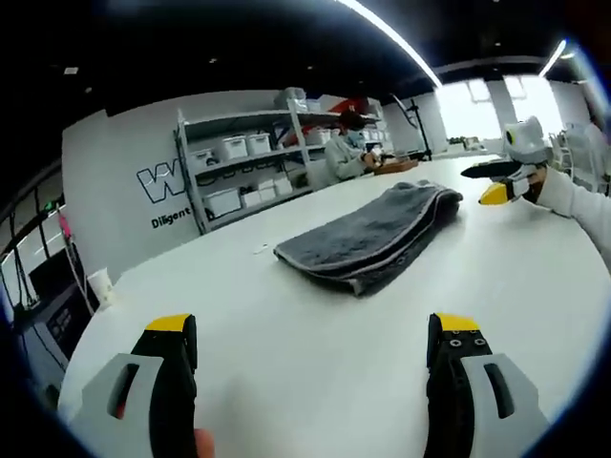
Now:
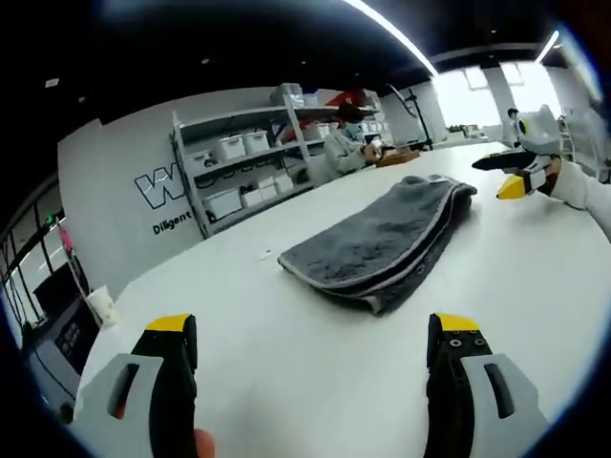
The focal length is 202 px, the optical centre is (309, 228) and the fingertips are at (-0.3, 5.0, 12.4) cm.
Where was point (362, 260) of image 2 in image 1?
[348, 250]
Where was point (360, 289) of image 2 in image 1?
[343, 272]
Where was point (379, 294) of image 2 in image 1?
[361, 277]
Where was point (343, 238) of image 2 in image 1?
[334, 233]
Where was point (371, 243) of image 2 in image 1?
[359, 238]
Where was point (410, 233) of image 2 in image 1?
[393, 230]
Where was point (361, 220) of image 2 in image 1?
[352, 219]
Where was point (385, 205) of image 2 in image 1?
[375, 207]
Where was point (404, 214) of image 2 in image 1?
[391, 214]
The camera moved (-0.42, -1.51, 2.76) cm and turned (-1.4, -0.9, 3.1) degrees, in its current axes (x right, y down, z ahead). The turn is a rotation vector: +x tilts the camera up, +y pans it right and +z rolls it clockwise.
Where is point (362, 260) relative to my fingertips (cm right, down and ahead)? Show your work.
Match in image 1: (348, 250)
Lens distortion: small
Without the rotation = (348, 250) rotated by (1.4, 0.9, -3.1) degrees = (352, 243)
Disparity in y = 243 - 260 = -17 px
Pixels from centre = 243 - 228 = 15 px
Depth = (focal length * move down - pixels from centre * move ahead) / disparity = (202 * (-1.51) - 15 * 2.76) / (-17) = (-305.02 - 41.4) / (-17) = -346.42 / (-17) = 20.4 cm
Right of the camera ~ 5.6 cm
Down from the camera ~ 3.3 cm
Offset = (right, down, depth) - fingertips = (5.6, 3.3, 20.4) - (-0.3, 5.0, 12.4) = (5.9, -1.7, 8.0) cm
Would closing now pinch that exact spot? no
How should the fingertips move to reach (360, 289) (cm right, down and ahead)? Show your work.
Match in image 1: (343, 272)
Lens distortion: too large to triangulate
Depth by eye ~ 16.1 cm
Right of the camera ~ 4.3 cm
Down from the camera ~ 5.2 cm
Offset = (right, down, depth) - fingertips = (4.3, 5.2, 16.1) - (-0.3, 5.0, 12.4) = (4.6, 0.2, 3.7) cm
Would closing now pinch that exact spot? no
